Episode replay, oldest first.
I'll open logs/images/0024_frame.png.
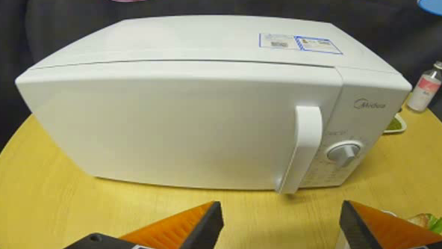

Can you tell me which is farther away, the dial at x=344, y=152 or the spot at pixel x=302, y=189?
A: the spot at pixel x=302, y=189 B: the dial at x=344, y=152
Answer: A
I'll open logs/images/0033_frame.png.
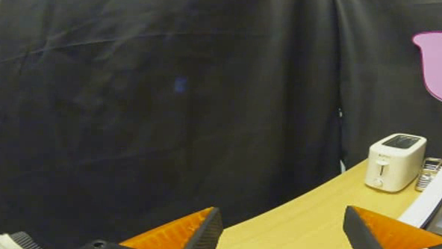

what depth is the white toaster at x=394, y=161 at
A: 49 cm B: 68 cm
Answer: A
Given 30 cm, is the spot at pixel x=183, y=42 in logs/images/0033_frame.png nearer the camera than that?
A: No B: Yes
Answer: A
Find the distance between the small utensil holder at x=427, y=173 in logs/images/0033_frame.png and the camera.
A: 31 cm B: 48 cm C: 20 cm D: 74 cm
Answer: B
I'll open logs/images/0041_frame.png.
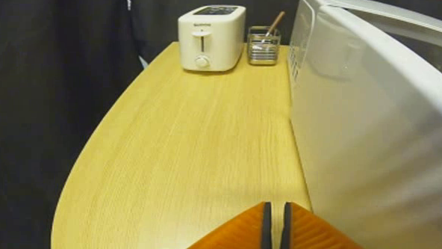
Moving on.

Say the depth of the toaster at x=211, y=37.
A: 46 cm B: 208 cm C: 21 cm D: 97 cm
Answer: A
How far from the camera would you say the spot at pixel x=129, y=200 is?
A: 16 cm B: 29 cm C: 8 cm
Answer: B
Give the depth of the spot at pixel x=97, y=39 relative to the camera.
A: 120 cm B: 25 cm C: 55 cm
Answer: C
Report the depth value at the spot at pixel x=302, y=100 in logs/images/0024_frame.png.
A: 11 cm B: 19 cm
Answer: B
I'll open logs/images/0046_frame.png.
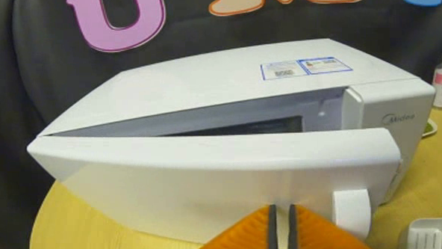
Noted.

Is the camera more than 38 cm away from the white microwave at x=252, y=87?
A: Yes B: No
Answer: B
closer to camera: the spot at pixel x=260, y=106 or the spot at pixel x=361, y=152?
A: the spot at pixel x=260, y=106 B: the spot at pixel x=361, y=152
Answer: B
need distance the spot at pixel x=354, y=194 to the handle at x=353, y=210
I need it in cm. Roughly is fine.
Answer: 1 cm
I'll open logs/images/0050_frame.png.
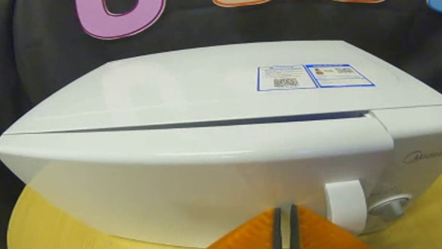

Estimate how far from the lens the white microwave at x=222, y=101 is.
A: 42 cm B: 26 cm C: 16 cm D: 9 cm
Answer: C
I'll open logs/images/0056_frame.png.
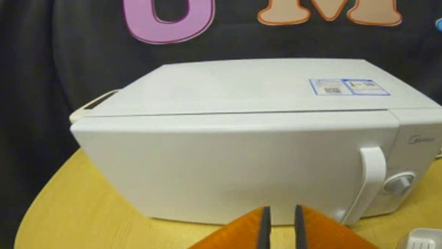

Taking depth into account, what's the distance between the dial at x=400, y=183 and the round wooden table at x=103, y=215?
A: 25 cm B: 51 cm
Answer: B
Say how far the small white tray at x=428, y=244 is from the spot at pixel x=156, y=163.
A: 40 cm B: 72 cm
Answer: A
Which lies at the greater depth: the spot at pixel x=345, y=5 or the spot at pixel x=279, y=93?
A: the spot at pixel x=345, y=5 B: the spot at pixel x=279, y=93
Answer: A
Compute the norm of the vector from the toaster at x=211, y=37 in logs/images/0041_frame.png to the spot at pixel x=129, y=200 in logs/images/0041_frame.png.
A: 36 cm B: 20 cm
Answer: A
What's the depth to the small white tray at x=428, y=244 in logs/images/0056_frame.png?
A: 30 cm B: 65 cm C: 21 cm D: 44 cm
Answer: C
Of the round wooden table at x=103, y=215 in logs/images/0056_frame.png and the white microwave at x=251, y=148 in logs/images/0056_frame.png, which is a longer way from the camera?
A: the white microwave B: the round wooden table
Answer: B
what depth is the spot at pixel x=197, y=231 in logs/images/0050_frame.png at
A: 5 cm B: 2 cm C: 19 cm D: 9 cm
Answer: C
